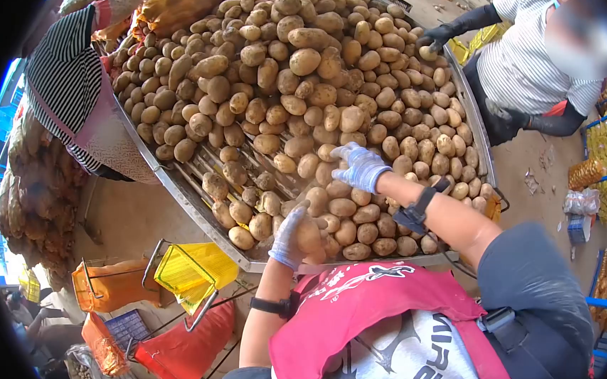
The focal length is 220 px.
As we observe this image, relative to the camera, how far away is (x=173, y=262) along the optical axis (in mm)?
679

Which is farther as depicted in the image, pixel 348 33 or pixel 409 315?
pixel 348 33

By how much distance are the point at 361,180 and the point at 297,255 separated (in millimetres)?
182

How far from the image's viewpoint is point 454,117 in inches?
20.53

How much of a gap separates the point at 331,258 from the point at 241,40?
0.60 m

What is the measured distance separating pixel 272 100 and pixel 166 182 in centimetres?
35.6

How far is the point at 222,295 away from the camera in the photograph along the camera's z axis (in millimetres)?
1282

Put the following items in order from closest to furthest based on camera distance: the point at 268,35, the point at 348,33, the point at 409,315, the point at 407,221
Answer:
the point at 409,315, the point at 407,221, the point at 268,35, the point at 348,33

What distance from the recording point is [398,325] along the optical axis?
16.6cm

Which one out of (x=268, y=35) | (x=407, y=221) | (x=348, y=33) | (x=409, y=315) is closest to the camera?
(x=409, y=315)

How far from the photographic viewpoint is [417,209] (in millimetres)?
322

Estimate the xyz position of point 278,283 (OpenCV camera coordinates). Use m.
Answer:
(-0.046, 0.165, 0.357)

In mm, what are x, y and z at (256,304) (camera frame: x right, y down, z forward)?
(-86, 201, 340)

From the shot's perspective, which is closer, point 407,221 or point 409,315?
point 409,315

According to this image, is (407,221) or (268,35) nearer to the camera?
(407,221)

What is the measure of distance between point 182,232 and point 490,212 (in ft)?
5.97

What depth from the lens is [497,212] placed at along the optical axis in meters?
0.58

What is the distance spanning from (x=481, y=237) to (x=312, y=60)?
47.3cm

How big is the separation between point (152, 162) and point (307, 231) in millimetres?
472

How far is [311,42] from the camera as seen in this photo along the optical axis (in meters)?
0.41

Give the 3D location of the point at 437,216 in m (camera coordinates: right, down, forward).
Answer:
(0.210, 0.042, 0.295)

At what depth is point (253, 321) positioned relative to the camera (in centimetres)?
31.7

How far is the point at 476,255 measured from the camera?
0.25 m
